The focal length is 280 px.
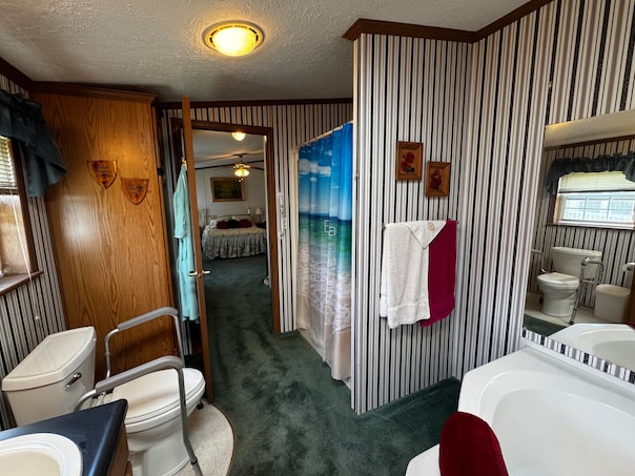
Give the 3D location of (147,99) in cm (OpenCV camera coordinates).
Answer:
(-109, -89, 179)

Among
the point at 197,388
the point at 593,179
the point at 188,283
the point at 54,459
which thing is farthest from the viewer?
the point at 188,283

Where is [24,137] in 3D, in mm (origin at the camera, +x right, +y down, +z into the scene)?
(-1426, -491, 1352)

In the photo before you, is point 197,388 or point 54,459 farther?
point 197,388

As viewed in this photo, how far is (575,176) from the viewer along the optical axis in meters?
1.37

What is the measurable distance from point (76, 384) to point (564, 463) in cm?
218

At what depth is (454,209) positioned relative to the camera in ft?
6.02

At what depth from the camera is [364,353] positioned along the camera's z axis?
5.70ft

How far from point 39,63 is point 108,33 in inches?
20.7

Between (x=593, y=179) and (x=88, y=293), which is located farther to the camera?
(x=88, y=293)

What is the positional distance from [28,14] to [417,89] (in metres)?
1.79

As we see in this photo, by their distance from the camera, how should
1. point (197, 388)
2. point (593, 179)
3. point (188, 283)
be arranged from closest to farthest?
1. point (593, 179)
2. point (197, 388)
3. point (188, 283)

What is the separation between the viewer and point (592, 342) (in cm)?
130

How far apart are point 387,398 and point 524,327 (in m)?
0.95

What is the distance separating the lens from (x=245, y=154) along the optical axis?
560 centimetres

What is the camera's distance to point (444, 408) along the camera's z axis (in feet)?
6.08

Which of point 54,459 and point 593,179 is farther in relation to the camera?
point 593,179

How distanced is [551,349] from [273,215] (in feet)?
7.29

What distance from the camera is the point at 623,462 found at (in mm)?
1066

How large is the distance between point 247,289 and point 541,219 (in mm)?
3642

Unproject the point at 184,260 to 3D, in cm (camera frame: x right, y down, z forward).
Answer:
(-102, 17, 213)

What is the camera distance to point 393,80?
5.00ft

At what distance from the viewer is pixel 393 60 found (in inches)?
59.4
